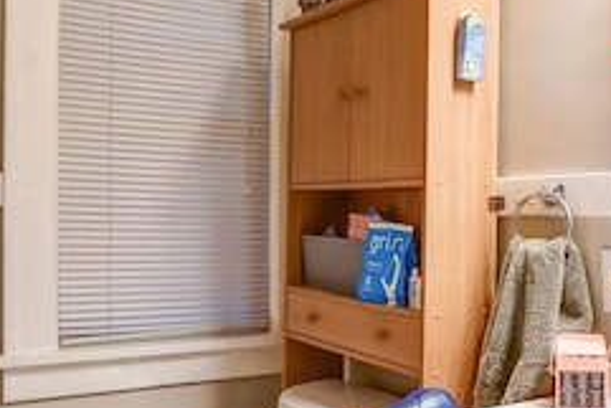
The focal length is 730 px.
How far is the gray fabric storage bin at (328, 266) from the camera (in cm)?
186.1
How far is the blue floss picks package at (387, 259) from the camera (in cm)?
162.8
